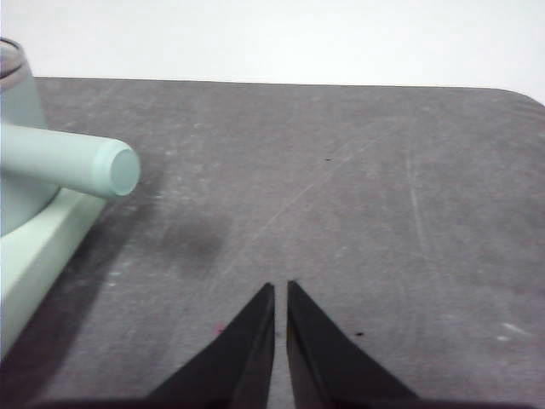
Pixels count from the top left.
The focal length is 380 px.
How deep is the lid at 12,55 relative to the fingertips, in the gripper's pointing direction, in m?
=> 0.153 meters.
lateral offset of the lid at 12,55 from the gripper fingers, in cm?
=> 16.7 centimeters to the left.
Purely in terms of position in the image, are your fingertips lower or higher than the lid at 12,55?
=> Lower.
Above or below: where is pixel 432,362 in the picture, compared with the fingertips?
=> Below.
